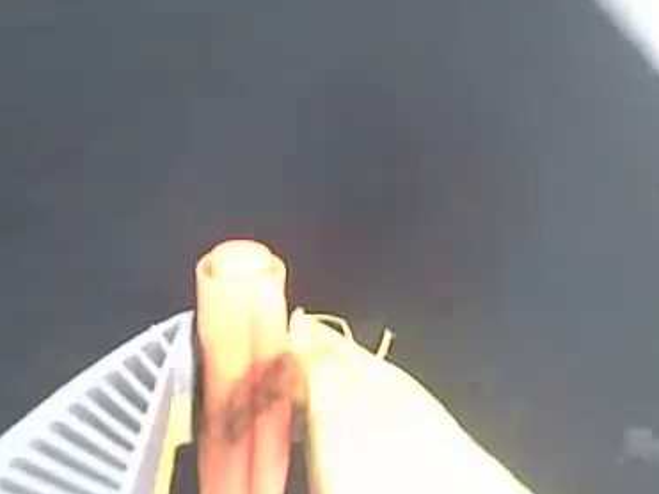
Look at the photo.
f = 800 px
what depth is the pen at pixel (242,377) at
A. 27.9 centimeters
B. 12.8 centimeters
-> B. 12.8 centimeters
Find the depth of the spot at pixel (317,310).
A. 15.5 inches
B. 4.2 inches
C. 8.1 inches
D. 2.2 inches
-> A. 15.5 inches
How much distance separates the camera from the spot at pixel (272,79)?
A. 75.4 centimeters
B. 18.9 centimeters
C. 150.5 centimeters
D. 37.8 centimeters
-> D. 37.8 centimeters
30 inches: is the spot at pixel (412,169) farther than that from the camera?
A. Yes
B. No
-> B. No
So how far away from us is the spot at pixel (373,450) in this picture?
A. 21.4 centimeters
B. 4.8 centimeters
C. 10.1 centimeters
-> C. 10.1 centimeters
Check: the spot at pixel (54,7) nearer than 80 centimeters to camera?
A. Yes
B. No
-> A. Yes
